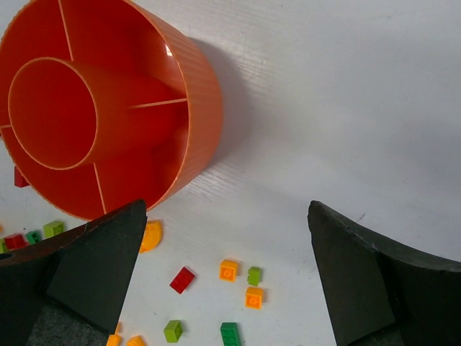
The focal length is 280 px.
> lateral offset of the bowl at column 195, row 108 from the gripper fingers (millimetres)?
left by 19
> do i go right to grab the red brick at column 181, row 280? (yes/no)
no
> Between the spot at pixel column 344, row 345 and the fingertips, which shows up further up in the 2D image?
the fingertips
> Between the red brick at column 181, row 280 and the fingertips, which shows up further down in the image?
the red brick at column 181, row 280
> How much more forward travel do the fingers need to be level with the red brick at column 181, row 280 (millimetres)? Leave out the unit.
20
